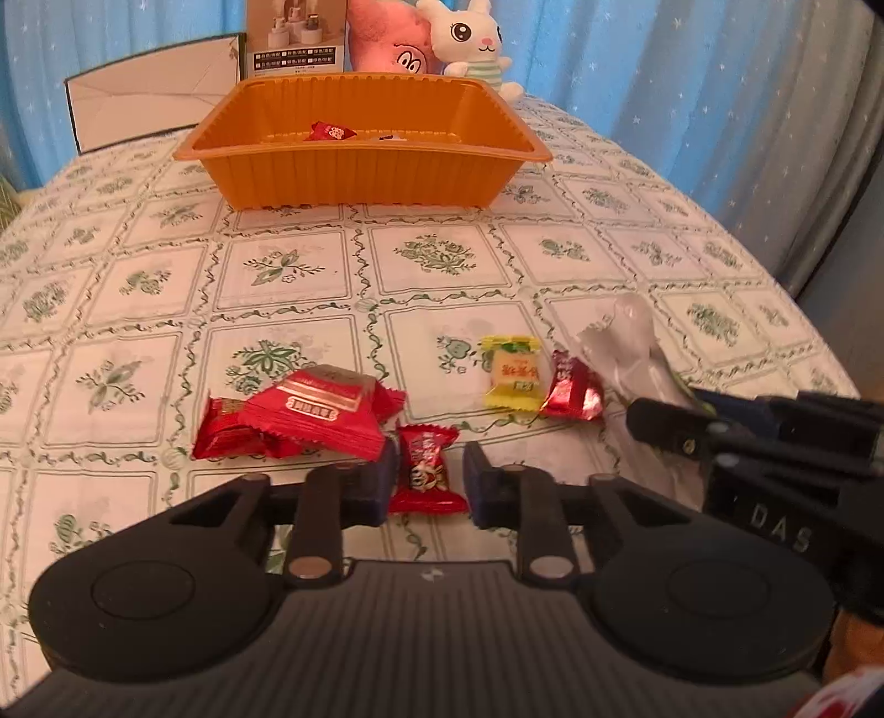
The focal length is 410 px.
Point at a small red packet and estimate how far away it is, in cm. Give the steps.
Location: (421, 492)
Endpoints: (428, 425), (428, 513)
Size in pixels = 513 - 425 = 88 px
Real size ~ 3.3 cm
Distance from the camera = focal length * real size / size in pixels = 410 * 3.3 / 88 = 15.4 cm
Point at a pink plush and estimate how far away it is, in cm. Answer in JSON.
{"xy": [388, 33], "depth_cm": 44.3}
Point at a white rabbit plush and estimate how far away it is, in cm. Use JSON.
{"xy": [464, 38], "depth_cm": 43.6}
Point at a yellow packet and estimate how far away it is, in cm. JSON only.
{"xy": [517, 387], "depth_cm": 19.4}
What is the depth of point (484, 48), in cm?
45.3
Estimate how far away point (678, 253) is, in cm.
32.5
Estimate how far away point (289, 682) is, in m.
0.04
